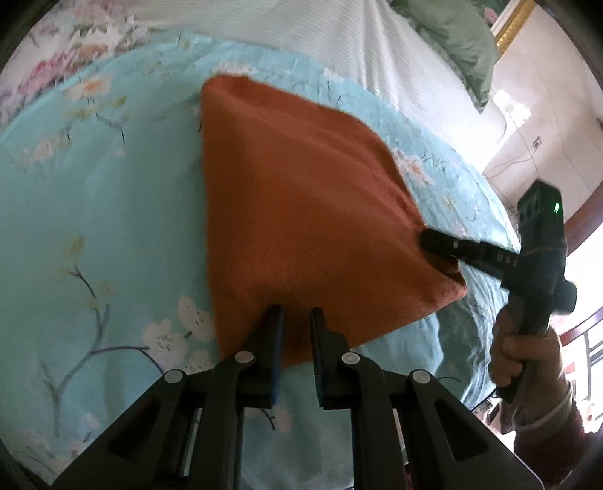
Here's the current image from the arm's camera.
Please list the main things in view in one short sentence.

The photo shows an orange cloth, blue floral bedding, a white textile, a green pillow, black grippers and a hand holding a black device.

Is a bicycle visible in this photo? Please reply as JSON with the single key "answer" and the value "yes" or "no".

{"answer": "no"}

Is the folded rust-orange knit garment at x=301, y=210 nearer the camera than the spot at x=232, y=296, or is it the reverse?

spot at x=232, y=296

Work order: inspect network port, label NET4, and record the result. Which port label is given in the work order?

NET4

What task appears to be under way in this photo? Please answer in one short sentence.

A piece of orange fabric appears to be being folded or arranged on a bed with grippers.

